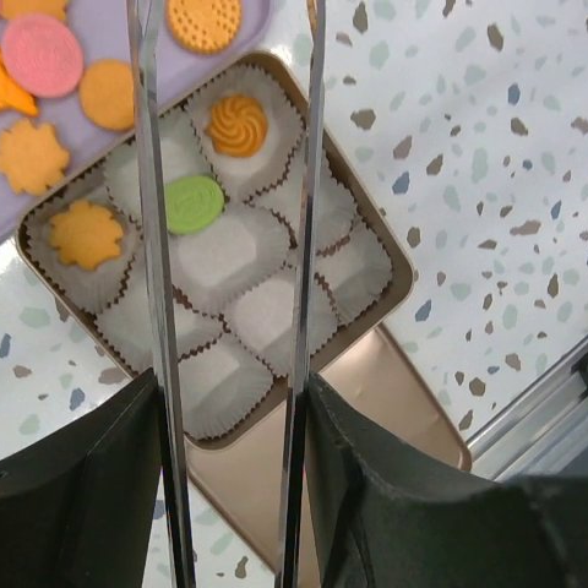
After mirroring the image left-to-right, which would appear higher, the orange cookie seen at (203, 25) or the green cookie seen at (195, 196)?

the orange cookie

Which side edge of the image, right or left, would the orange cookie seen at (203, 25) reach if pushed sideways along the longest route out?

right

